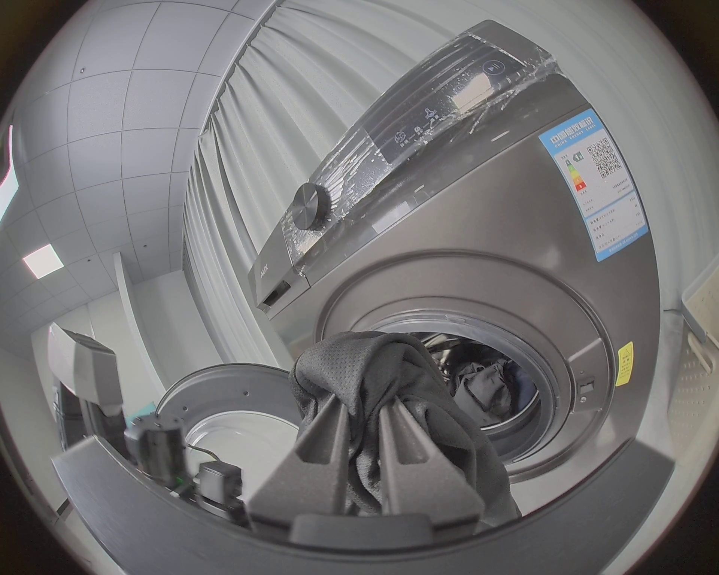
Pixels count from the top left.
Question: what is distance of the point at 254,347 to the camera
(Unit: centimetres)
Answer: Somewhere near 138.2 centimetres.

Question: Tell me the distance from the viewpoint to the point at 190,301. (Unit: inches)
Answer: The point at 190,301 sits about 123.9 inches away.

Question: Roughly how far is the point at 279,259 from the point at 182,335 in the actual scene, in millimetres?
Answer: roughly 4229 millimetres

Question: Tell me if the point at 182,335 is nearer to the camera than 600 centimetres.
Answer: yes

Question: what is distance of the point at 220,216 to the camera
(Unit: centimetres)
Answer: 127.5 centimetres, roughly.

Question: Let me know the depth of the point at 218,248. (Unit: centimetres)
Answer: The depth is 130.0 centimetres.

